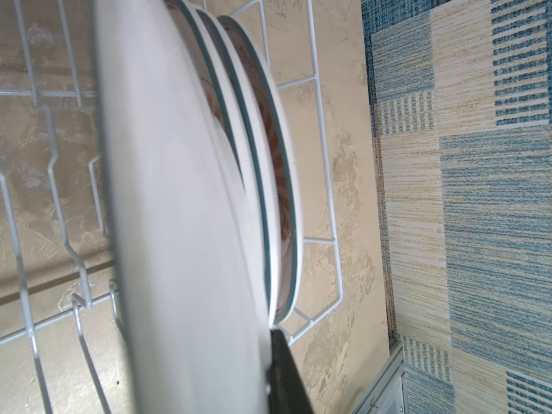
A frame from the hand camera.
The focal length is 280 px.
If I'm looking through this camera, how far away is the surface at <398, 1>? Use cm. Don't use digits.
Fifty-three centimetres.

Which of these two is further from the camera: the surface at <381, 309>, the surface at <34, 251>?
The surface at <381, 309>.

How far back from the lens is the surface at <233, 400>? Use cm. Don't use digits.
Five centimetres.

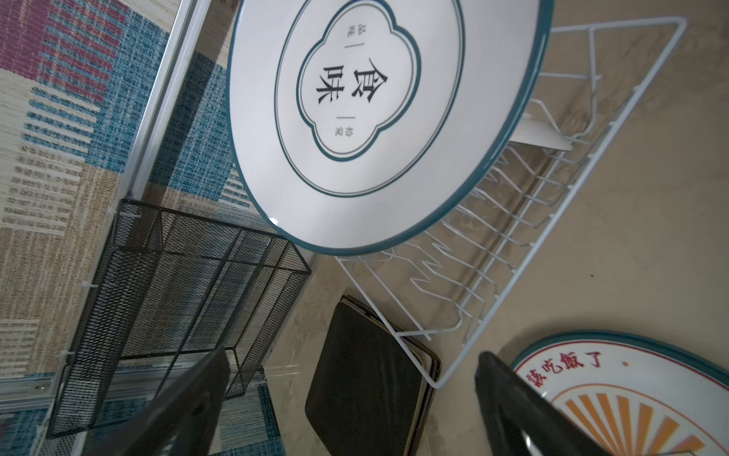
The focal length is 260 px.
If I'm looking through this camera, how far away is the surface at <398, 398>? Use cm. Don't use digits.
Thirty-four centimetres.

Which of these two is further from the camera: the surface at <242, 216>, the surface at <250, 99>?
The surface at <242, 216>.

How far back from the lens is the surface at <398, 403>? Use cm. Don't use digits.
Thirty-four centimetres.

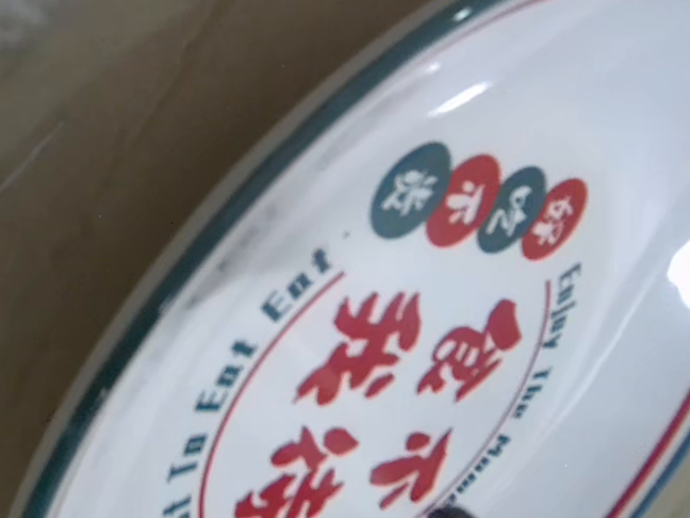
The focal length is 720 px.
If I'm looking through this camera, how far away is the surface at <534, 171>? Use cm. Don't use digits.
Sixteen centimetres.

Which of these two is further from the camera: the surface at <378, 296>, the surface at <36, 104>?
The surface at <378, 296>.

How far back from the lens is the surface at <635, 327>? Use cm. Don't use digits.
Twenty-one centimetres.

